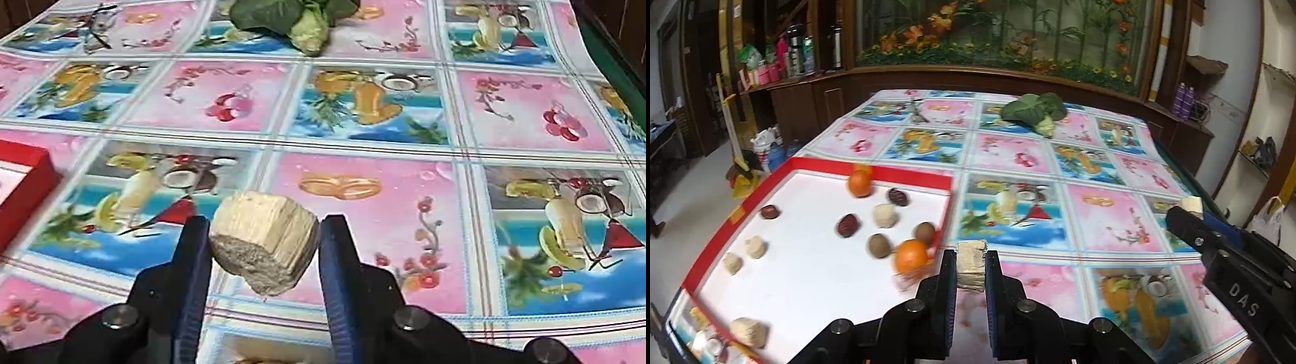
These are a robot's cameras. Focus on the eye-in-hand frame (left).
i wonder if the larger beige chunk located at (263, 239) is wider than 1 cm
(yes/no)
Yes
